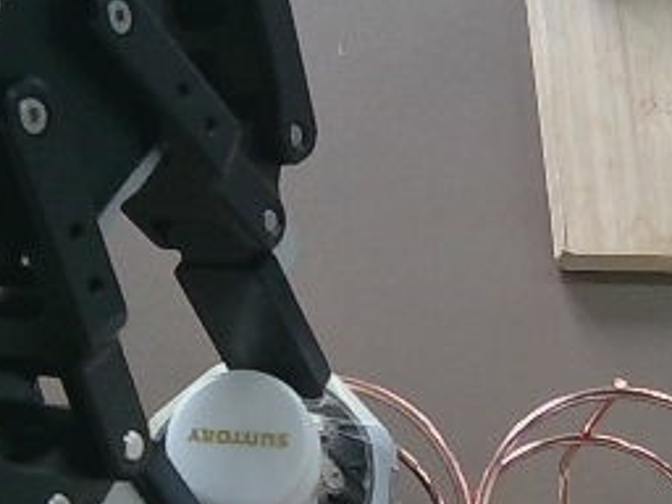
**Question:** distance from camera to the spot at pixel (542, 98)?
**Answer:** approx. 54.9cm

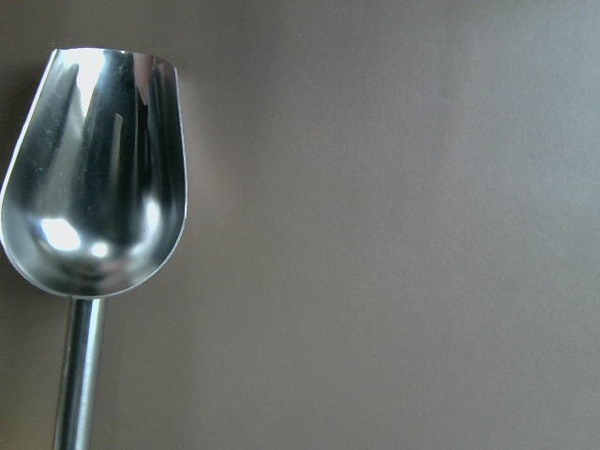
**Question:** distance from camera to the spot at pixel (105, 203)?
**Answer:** approx. 26.0cm

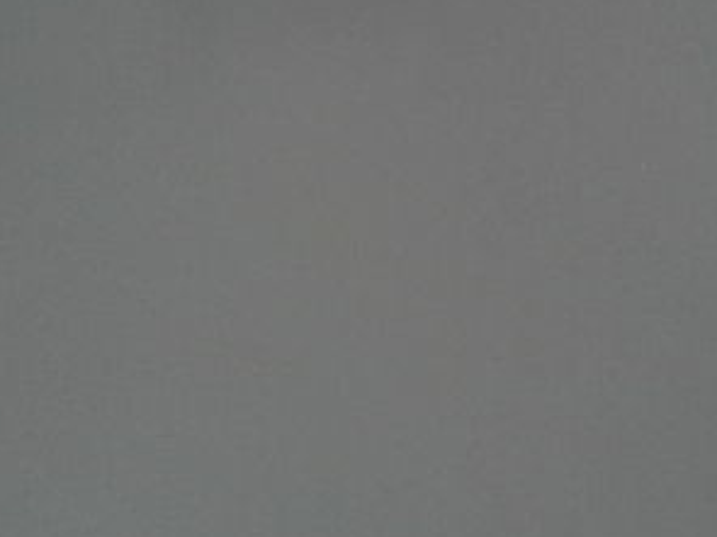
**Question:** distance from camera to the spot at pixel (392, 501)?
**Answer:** approx. 39.5cm

